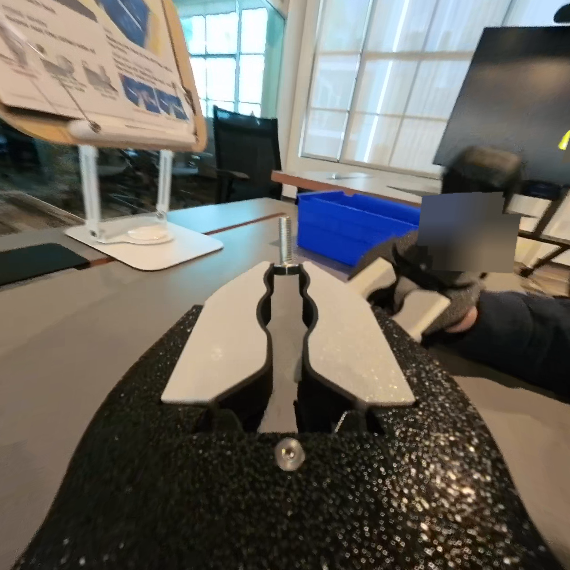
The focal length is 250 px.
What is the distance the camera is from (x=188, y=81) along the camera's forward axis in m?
0.445

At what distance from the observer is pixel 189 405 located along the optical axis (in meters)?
0.063

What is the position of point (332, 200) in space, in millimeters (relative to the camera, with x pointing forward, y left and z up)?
(594, -116, 205)

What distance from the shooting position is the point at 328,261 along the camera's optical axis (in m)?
0.476

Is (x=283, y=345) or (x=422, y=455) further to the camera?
(x=283, y=345)

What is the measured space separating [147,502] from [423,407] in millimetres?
62

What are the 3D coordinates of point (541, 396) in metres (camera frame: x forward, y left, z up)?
(0.247, -0.257, -0.111)

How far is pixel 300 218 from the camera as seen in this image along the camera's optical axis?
0.487 meters

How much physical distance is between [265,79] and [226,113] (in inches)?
125.65

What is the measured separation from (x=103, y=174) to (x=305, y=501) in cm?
318.6

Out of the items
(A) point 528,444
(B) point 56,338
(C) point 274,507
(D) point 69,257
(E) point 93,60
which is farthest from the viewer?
(D) point 69,257

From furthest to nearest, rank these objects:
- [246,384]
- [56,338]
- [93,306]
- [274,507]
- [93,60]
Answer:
[93,60] > [93,306] > [56,338] > [246,384] > [274,507]

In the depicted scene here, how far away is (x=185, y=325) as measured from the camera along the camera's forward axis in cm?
8.6

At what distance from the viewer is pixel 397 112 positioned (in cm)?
340.7

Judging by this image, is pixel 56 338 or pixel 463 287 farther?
pixel 56 338

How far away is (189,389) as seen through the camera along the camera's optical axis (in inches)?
2.61

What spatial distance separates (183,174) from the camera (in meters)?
3.019

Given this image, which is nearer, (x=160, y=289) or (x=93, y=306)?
(x=93, y=306)

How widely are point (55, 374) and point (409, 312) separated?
10.98 inches

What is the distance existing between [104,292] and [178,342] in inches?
10.80

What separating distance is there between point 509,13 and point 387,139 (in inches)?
60.63

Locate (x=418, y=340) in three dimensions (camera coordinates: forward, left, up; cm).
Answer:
(17.9, -9.7, -3.9)

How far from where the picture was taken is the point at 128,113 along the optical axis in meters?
0.329
